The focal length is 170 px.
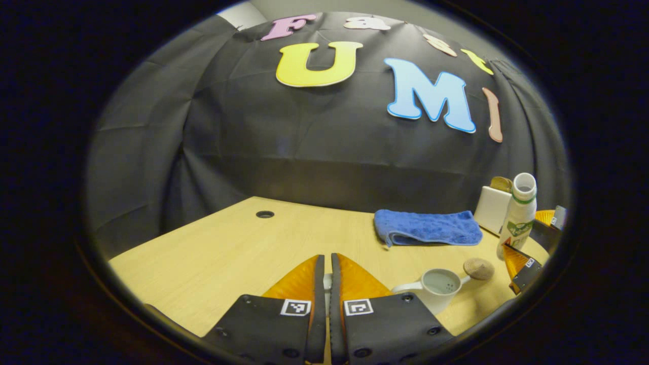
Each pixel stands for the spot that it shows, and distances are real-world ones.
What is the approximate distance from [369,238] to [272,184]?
0.442 metres

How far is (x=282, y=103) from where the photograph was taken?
0.547m

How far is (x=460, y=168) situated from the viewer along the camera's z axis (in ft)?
1.597

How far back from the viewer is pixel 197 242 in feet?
0.861

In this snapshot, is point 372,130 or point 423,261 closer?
point 423,261

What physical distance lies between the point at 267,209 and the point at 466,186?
79.6 cm

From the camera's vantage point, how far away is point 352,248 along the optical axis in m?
0.365

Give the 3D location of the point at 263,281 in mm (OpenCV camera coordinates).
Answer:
(-105, 175, 209)

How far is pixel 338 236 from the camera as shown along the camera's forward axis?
423mm

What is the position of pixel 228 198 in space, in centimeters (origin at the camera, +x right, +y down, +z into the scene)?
(-47.4, 6.5, 68.2)

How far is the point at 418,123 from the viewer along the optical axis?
499 millimetres

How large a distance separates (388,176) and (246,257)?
52.7 centimetres

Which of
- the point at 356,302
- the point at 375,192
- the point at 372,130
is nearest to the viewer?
the point at 356,302

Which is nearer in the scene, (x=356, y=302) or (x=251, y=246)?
(x=356, y=302)

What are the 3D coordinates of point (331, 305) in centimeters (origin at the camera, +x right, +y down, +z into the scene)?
(0.2, 6.8, 6.1)

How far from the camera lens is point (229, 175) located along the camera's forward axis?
0.648m

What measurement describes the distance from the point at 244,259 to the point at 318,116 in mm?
549

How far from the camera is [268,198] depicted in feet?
2.225

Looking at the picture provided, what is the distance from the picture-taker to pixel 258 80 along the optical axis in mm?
521

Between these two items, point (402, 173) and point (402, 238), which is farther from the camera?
point (402, 173)

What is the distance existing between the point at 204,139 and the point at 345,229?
30.03 inches

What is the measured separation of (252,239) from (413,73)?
33.81 inches

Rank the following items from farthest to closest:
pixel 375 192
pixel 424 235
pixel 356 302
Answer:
1. pixel 375 192
2. pixel 424 235
3. pixel 356 302
